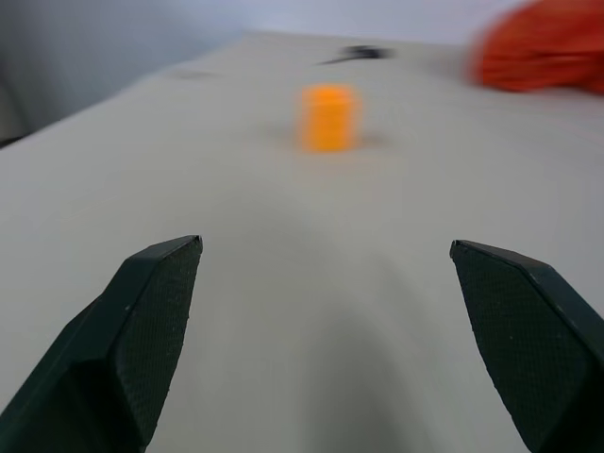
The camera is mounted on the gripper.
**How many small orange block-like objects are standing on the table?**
There is one small orange block-like object on the table.

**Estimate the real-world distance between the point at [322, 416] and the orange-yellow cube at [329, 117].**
About 197 mm, straight-line.

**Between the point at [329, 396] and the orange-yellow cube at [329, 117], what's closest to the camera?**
The point at [329, 396], by the look of it.

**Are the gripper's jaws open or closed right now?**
The gripper is open, with a wide gap between its two jaws.

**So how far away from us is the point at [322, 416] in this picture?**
Close to 108 mm.

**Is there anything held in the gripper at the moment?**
No, the gripper isn't holding anything.

